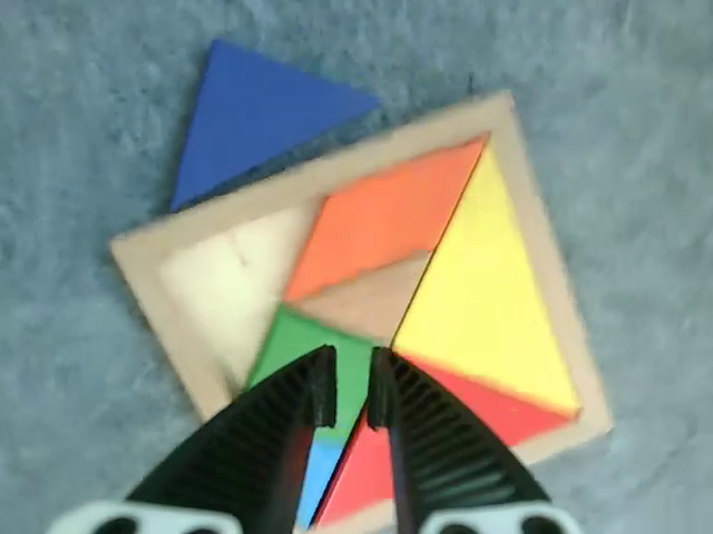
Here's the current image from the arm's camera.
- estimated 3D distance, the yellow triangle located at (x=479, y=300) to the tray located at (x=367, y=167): 5.3 centimetres
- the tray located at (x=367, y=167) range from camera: 14.1 centimetres
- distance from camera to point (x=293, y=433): 9.6 centimetres
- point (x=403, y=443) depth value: 9.3 centimetres
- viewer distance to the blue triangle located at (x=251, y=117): 13.5 centimetres
